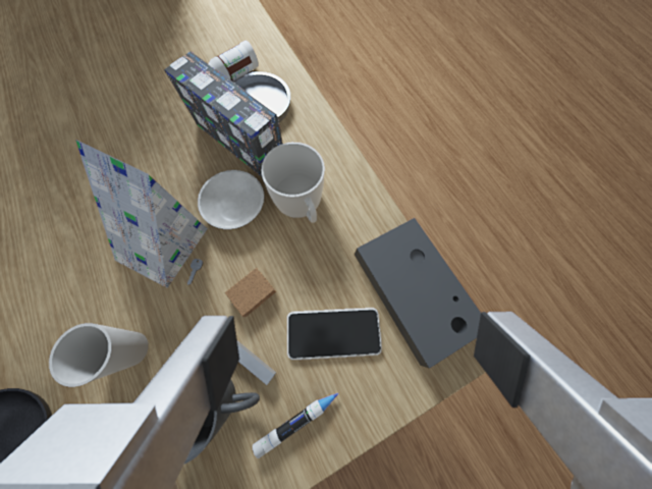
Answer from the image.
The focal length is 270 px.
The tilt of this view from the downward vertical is 18 deg.
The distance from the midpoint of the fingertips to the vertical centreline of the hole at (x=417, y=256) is 19cm.
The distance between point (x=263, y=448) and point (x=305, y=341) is 15cm.
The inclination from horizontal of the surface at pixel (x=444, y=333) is 0 deg.
